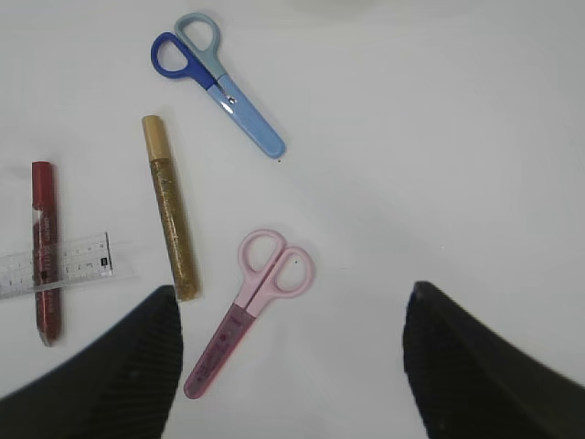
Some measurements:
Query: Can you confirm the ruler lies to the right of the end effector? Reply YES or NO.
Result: NO.
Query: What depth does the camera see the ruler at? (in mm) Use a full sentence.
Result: Relative to the camera, the ruler sits at a depth of 301 millimetres.
